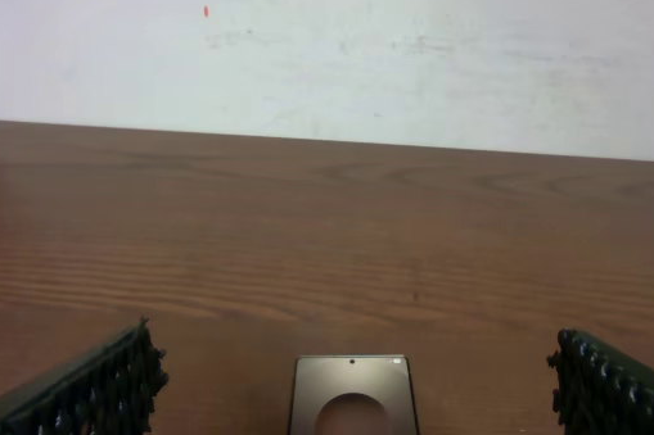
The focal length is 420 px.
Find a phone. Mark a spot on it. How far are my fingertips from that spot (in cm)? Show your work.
Where the fingertips would meet: pixel (362, 352), depth ≈ 9.5 cm
Phone: pixel (353, 400), depth ≈ 26.5 cm
Ahead = object depth - fingertip depth = 26.5 - 9.5 = 17.0 cm
Right of the fingertips ≈ -0.7 cm
Down from the fingertips ≈ 9.1 cm
Straight-line distance = √(ahead² + right² + down²) = √(17.0² + (-0.7)² + 9.1²) = 19.3 cm
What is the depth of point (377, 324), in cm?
32.3
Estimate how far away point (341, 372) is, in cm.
27.7
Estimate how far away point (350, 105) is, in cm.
59.5
